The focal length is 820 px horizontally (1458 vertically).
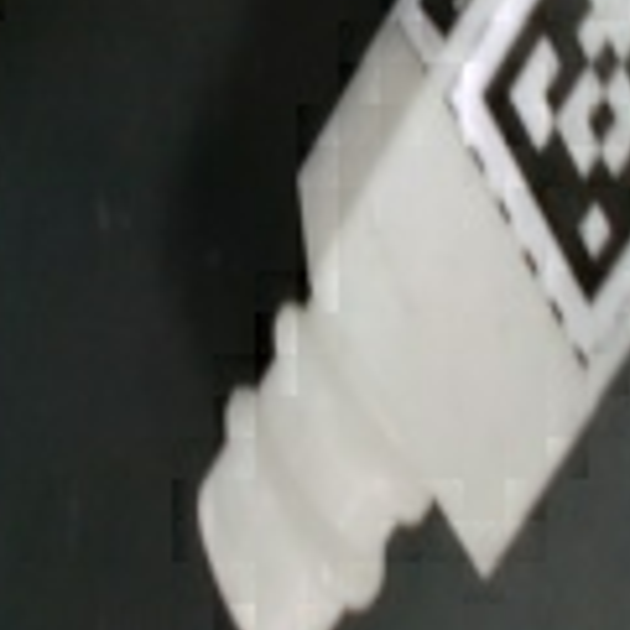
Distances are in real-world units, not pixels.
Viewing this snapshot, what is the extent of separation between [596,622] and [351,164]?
0.068 metres

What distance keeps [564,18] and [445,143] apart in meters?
0.015

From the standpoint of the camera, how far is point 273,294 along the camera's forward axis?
12.1cm

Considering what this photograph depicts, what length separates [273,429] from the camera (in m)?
0.102

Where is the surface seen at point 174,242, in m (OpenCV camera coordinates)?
(-0.020, -0.006, 0.119)

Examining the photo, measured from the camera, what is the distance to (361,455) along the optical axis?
0.322 feet

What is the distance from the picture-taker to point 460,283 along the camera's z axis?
0.092 meters

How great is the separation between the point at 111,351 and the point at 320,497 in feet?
0.126

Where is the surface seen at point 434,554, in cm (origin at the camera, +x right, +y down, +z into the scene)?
(1.9, 2.2, 13.1)

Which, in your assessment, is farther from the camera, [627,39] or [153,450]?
[153,450]

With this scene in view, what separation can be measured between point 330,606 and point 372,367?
0.021 metres

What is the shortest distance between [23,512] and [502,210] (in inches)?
3.01

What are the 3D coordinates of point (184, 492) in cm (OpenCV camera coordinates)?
(-2.0, 1.5, 12.6)

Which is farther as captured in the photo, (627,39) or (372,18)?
(372,18)

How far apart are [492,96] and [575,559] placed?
0.200ft

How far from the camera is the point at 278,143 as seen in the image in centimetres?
11.7

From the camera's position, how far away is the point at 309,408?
0.327ft

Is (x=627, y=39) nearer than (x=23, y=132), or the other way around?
(x=627, y=39)

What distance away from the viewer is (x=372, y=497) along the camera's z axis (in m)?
0.099

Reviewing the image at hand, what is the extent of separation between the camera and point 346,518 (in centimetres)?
10.0

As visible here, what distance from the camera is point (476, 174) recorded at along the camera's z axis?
90mm
